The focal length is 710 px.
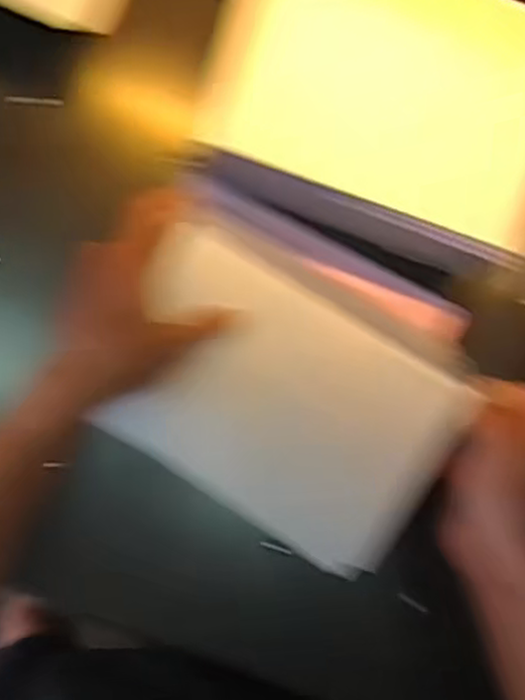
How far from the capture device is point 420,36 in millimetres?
532

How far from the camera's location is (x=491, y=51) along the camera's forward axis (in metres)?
0.527

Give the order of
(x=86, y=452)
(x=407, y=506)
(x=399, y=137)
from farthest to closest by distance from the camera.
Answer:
(x=86, y=452), (x=399, y=137), (x=407, y=506)

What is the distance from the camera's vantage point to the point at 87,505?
2.046ft

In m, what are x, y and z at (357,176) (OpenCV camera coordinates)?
(0.062, -0.117, 0.565)

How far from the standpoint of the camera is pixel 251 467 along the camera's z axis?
47.9cm

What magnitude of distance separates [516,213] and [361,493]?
0.721 ft

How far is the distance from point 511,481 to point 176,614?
12.73 inches

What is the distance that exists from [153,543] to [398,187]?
356 millimetres

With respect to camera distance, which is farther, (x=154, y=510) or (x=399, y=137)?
(x=154, y=510)

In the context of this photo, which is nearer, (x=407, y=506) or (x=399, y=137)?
(x=407, y=506)

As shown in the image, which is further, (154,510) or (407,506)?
(154,510)

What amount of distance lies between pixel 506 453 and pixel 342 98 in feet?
0.878

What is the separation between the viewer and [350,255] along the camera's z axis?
1.833 ft

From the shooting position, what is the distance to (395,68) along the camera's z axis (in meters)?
0.542

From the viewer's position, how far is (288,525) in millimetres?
484

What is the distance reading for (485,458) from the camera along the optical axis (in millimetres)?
467

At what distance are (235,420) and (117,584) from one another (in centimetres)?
25.1

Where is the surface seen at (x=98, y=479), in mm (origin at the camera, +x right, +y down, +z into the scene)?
(-152, 122, 632)

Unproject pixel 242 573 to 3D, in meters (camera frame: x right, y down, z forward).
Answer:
(-0.019, 0.207, 0.633)

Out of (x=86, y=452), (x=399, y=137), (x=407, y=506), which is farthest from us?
(x=86, y=452)

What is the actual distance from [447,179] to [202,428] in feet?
0.816

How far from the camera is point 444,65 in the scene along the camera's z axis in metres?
0.537
